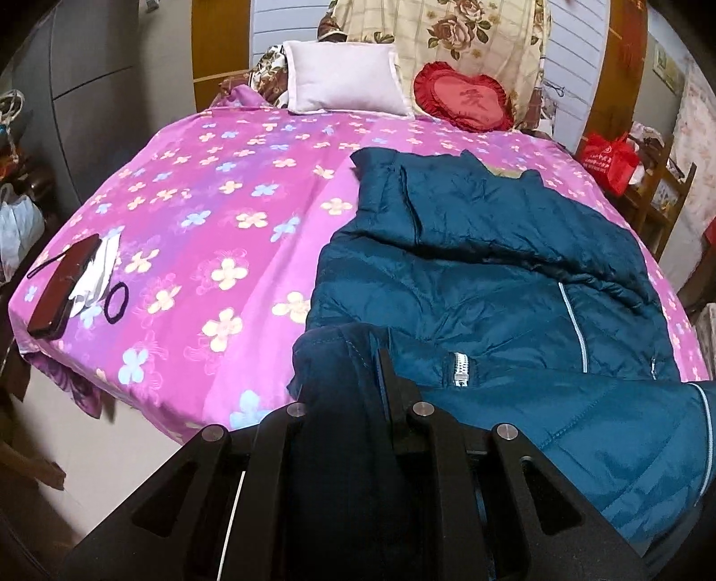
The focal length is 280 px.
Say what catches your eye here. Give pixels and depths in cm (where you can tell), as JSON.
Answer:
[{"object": "white pillow", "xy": [345, 76], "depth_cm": 68.9}, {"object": "dark teal padded jacket", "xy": [492, 277], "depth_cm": 24.7}, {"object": "dark phone", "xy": [61, 291]}, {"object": "black hair tie", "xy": [117, 304]}, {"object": "pink flowered bedspread", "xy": [215, 215], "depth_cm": 31.7}]

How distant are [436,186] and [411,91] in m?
0.908

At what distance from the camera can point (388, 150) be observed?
1.207 ft

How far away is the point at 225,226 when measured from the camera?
0.987 feet

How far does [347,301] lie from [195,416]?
14.7 centimetres

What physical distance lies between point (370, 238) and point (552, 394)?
0.697ft

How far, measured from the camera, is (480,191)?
0.301 meters

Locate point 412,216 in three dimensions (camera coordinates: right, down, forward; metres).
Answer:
(0.059, -0.078, 0.271)

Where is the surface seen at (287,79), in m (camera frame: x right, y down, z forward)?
(-0.242, -0.769, 0.752)

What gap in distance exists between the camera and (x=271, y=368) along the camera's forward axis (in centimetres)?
19.3

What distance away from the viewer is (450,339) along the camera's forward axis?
204 mm

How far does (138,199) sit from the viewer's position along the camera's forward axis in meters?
0.348

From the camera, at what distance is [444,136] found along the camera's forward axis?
2.123 ft

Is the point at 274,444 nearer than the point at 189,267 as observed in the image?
Yes

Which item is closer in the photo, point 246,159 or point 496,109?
point 246,159

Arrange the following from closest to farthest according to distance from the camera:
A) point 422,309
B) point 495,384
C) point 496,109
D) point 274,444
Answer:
1. point 274,444
2. point 495,384
3. point 422,309
4. point 496,109

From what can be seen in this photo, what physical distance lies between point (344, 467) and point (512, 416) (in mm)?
133

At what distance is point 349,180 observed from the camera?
39.5 cm
